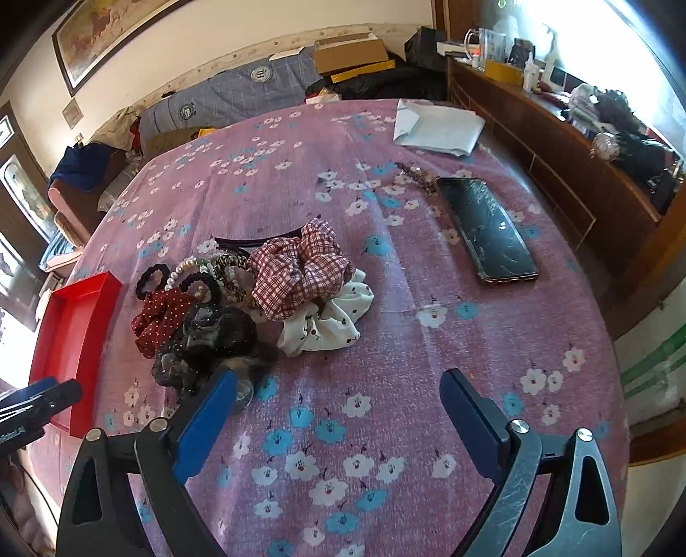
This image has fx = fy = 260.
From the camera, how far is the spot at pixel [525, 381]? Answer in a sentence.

The camera is 0.167 m from the spot at pixel [525, 381].

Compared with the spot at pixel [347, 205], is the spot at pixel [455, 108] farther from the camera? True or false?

true

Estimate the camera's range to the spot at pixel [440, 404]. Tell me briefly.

Depth: 0.172 m.

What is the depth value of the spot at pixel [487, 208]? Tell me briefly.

About 0.257 m.

